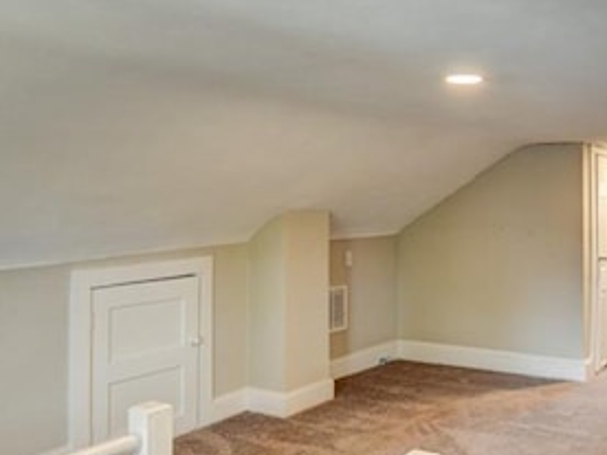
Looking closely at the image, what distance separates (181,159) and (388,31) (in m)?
1.55

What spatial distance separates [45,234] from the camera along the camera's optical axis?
11.5 ft

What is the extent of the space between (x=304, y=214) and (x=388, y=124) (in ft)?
3.62

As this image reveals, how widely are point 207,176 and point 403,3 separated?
6.70ft

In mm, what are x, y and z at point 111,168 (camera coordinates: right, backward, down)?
(-747, -3219, -229)

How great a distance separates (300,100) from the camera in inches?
123

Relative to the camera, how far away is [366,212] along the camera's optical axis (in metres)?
5.27

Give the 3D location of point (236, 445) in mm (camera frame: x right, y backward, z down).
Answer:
(-351, -4075, 1195)

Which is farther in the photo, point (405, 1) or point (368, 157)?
point (368, 157)

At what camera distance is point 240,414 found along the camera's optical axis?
4637 mm

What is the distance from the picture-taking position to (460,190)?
5.65m

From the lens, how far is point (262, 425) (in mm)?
4400

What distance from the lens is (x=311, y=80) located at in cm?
276

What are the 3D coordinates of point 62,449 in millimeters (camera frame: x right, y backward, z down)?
(-1149, -3834, 1101)

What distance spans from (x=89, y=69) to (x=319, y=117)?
1.23 meters

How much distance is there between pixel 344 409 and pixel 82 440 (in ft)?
5.02

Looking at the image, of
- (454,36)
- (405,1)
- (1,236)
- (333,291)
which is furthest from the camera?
(333,291)

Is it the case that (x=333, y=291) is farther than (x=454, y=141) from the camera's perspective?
Yes

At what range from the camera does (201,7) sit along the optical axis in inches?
75.4

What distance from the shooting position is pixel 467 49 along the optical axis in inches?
88.4

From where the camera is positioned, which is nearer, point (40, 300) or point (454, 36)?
point (454, 36)

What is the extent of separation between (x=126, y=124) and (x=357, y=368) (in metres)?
3.26

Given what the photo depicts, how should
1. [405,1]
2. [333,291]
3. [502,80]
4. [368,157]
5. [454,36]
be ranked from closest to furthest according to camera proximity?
[405,1], [454,36], [502,80], [368,157], [333,291]
